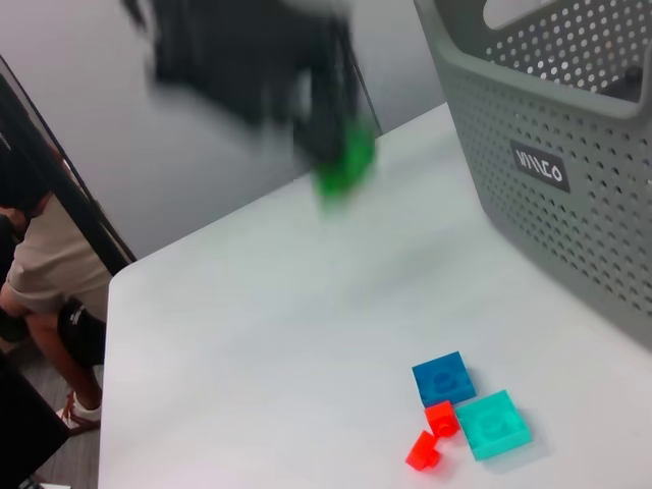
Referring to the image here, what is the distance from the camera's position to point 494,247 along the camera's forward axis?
48.1 centimetres

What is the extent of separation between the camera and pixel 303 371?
45.1 cm

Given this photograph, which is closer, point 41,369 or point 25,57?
point 25,57

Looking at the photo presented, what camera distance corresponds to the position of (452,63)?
386mm

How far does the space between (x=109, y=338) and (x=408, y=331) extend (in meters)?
0.323

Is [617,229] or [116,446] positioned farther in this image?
[116,446]

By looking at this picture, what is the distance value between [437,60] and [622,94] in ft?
0.562

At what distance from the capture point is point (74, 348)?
5.118 ft

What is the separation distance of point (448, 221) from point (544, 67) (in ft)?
0.485

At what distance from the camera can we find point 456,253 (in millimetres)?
494

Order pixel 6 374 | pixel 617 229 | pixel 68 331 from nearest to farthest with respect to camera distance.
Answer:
1. pixel 617 229
2. pixel 6 374
3. pixel 68 331

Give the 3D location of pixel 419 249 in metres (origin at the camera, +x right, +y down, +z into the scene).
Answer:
(0.073, 0.001, 0.519)

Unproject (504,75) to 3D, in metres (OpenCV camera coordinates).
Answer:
(0.092, -0.092, 0.331)

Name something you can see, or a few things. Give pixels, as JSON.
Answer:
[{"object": "green block", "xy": [343, 168]}]

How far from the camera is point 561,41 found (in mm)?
509

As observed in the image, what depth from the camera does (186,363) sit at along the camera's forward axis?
1.705ft

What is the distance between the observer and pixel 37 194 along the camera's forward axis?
131.5cm
